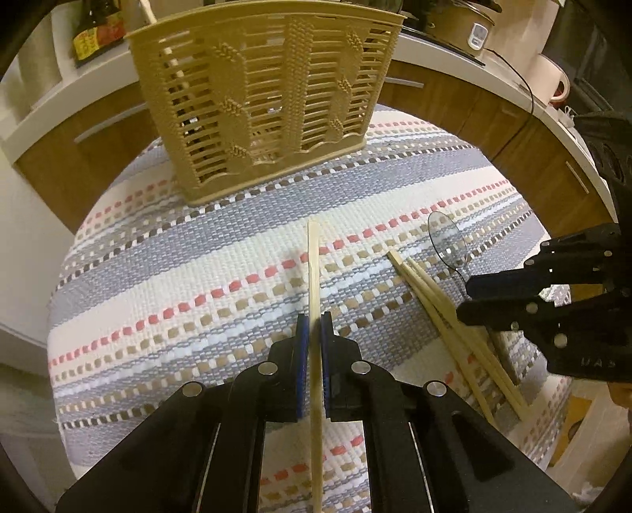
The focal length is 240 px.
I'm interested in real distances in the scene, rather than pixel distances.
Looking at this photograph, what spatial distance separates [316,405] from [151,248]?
15.7 centimetres

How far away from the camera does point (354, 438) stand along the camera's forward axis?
4.59 inches

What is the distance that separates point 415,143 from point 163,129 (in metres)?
0.25

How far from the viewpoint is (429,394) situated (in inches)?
2.41

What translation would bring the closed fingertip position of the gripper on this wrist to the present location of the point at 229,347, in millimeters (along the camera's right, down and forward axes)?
(-52, 17, 3)

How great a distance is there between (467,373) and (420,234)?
117 mm

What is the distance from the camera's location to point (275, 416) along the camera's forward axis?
67 mm

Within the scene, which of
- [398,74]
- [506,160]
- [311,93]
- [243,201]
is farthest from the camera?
[506,160]

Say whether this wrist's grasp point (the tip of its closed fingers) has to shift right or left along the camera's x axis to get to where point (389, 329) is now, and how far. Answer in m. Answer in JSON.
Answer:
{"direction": "right", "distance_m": 0.048}

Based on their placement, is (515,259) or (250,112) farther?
(515,259)

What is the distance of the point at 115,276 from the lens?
14.1 cm

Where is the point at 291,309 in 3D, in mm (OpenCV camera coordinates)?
(-15, 30, 149)

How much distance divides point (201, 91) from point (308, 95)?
0.07 m

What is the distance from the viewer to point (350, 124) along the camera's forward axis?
0.618 ft

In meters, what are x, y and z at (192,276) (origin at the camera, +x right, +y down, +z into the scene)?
(-0.084, 0.010, 0.150)

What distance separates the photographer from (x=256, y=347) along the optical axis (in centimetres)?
13.6

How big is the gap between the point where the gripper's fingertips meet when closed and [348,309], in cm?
3.1

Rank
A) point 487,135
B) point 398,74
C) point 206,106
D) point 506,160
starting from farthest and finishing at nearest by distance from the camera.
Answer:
point 506,160 > point 487,135 > point 398,74 > point 206,106

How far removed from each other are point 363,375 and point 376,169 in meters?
0.19

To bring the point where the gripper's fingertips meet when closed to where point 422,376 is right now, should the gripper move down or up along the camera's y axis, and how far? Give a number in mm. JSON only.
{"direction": "down", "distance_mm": 42}

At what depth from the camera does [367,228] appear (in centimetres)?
18.0

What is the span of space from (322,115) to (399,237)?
112 mm

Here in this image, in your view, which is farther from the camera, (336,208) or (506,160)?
(506,160)

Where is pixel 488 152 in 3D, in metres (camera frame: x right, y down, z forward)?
(0.605, -0.380, 0.627)

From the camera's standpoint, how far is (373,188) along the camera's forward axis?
199 mm

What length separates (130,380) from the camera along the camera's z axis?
112mm

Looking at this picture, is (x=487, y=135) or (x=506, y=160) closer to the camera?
(x=487, y=135)
